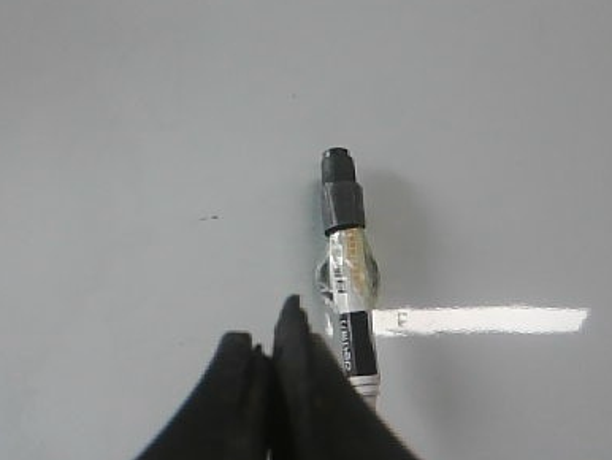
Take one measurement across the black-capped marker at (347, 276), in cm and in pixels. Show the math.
True size ≈ 2.9 cm
Edge pixels: (317, 276), (379, 276)
Size in pixels = 379 - 317 = 62 px
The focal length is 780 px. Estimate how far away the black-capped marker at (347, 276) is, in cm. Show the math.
Distance from the camera = focal length * true size / size in pixels = 780 * 2.9 / 62 = 36.5 cm
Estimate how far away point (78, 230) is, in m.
0.380
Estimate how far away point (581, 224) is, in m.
0.383
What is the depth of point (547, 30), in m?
0.405
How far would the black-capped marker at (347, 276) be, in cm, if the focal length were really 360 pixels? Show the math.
Distance from the camera = focal length * true size / size in pixels = 360 * 2.9 / 62 = 16.8 cm
